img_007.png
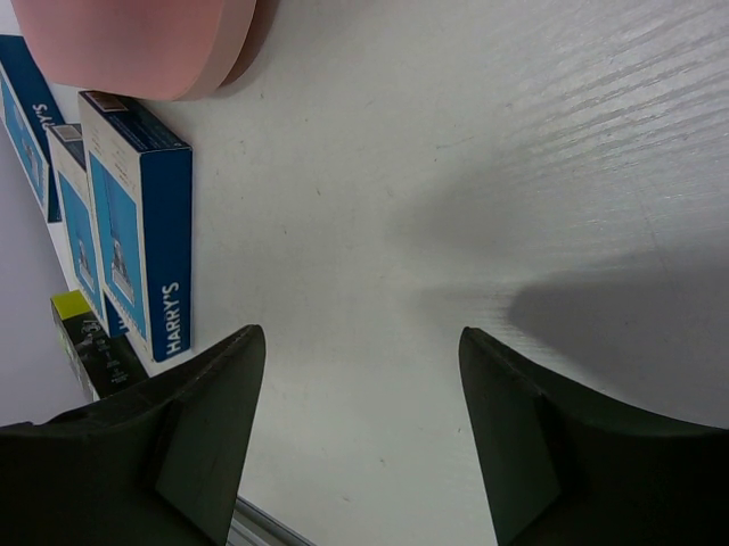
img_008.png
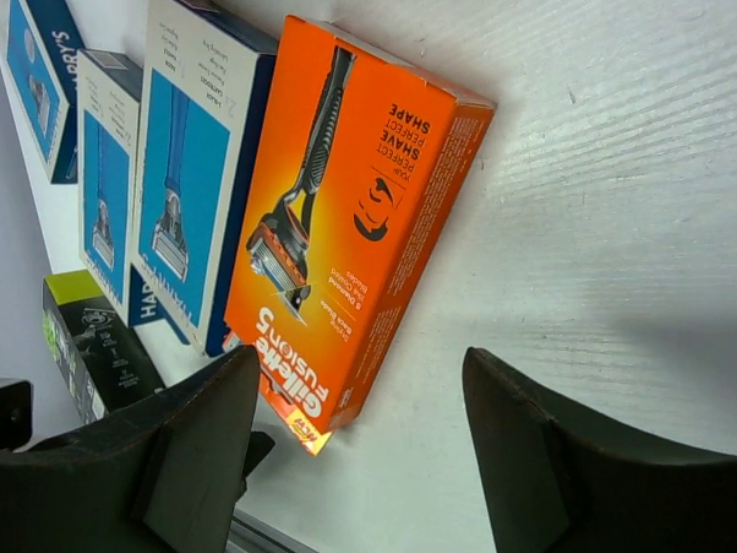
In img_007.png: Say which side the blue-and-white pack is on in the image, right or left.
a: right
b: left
b
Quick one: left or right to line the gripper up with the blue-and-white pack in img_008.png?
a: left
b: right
a
